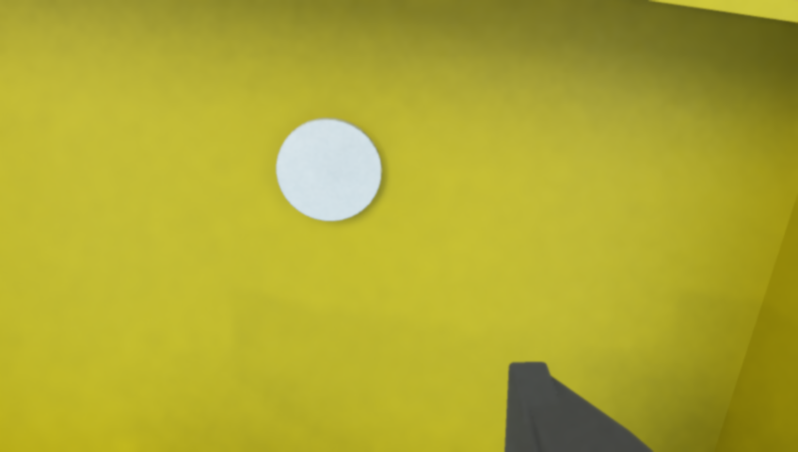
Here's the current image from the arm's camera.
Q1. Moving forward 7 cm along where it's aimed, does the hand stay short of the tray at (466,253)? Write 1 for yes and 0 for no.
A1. 0

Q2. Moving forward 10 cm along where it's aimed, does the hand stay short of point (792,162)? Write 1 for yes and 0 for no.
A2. 0

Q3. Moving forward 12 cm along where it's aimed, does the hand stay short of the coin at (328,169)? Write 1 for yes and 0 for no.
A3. 0

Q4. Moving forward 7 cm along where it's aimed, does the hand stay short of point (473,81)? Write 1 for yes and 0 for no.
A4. 0

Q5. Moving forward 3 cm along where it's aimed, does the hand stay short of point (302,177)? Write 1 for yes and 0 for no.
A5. 1

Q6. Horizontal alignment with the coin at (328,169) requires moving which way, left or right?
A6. Right, as far as I can tell.

